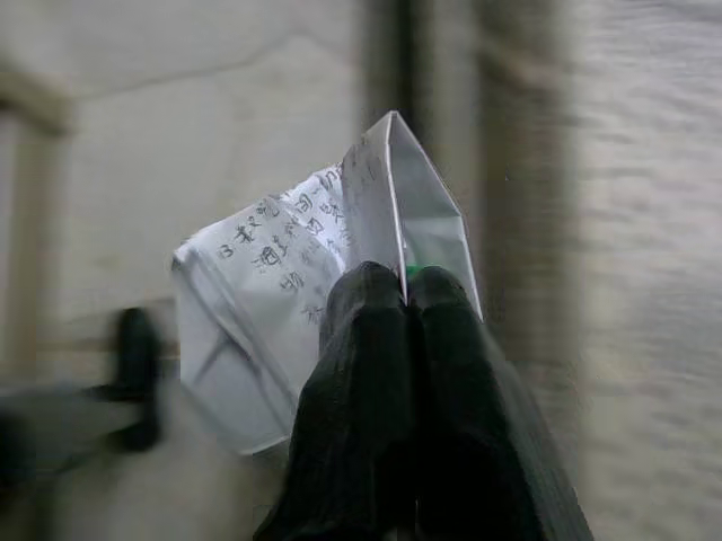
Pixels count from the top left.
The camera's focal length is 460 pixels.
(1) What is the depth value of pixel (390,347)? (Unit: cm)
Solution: The camera is 6.4 centimetres from pixel (390,347).
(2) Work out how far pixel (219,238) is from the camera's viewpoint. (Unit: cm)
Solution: The camera is 12.8 centimetres from pixel (219,238).
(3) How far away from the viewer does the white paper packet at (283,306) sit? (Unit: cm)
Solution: Approximately 12.2 centimetres.
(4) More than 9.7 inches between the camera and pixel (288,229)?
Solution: No.
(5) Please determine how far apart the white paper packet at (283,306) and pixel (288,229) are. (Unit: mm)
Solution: Looks like 24 millimetres.
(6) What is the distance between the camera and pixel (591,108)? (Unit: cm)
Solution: That's 22.5 centimetres.
